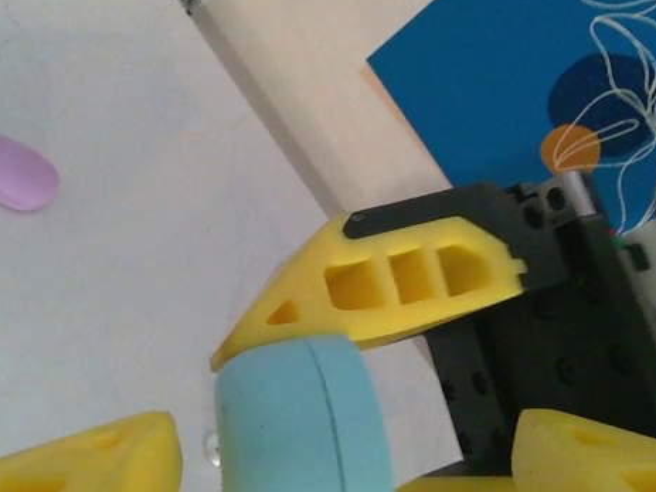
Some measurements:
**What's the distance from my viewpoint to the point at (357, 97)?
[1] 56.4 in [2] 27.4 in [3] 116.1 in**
[2]

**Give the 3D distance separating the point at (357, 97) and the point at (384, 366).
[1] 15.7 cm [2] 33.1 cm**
[2]

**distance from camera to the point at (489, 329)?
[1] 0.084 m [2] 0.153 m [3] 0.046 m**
[2]

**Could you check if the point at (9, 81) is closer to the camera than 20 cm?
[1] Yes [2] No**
[2]

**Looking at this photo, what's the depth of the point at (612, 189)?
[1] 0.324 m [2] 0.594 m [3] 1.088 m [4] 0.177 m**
[2]

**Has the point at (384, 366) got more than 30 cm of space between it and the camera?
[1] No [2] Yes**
[2]

